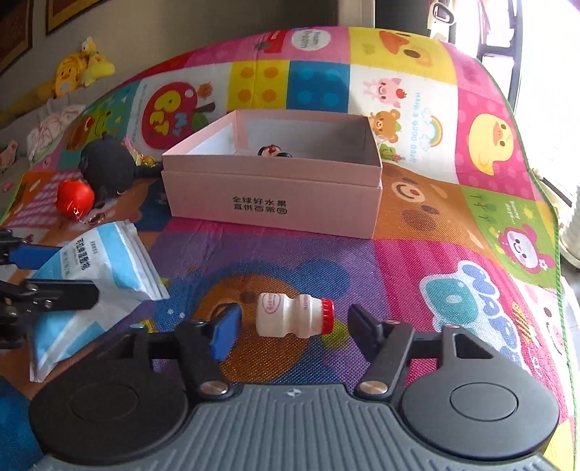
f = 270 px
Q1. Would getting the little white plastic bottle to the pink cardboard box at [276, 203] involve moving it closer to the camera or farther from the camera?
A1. farther

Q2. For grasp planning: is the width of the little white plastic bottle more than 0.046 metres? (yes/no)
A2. no

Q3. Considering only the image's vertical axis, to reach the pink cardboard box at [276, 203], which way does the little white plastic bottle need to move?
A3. up

